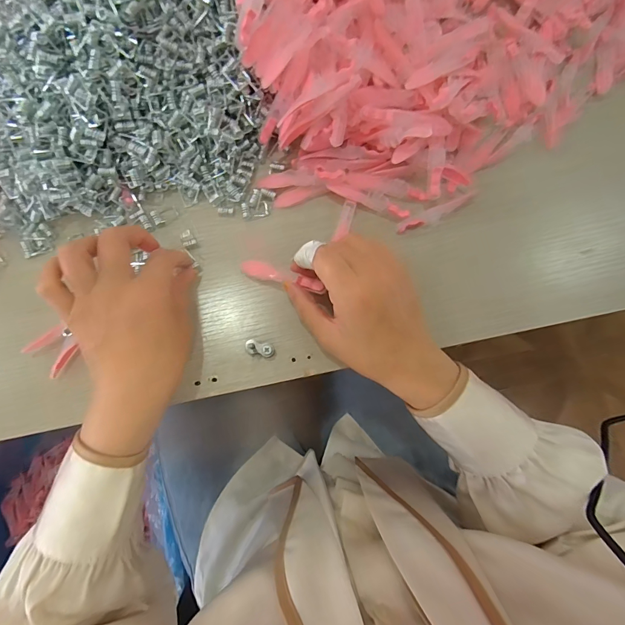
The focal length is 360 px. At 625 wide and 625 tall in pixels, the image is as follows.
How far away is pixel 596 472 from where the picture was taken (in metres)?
0.288

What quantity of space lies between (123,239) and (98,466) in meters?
0.157

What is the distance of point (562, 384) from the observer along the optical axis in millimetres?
1115

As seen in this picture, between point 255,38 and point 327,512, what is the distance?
38.3 centimetres

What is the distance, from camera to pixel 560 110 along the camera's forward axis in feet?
1.188

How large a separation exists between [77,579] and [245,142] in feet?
1.195

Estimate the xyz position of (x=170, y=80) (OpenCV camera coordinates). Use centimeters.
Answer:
(-11.9, -19.2, 29.8)

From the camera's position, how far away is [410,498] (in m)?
0.323

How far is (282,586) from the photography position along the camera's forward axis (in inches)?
9.09

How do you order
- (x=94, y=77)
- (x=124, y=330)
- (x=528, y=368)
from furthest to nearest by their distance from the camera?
1. (x=528, y=368)
2. (x=94, y=77)
3. (x=124, y=330)

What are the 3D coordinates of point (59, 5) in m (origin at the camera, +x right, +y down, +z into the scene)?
(-0.184, -0.222, 0.256)

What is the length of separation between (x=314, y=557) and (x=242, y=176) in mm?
310

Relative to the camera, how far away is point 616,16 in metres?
0.397

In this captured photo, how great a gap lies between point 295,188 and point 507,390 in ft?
3.453

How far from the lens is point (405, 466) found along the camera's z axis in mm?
413

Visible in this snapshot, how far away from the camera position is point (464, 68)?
33.3 centimetres

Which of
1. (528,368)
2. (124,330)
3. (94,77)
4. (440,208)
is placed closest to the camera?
(124,330)

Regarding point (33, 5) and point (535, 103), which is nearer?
point (33, 5)

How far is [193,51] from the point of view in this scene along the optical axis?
0.980ft

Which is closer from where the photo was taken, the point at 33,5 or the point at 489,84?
the point at 33,5

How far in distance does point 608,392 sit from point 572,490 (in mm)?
1039

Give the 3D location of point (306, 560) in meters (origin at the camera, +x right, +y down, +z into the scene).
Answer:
(-0.006, 0.171, 0.247)

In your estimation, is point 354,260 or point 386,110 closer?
point 354,260
